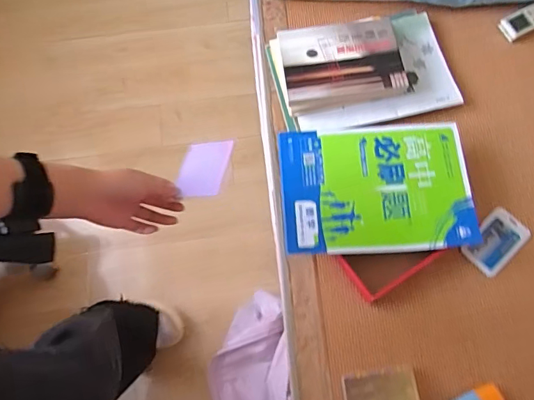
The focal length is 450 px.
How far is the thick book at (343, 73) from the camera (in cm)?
81.1
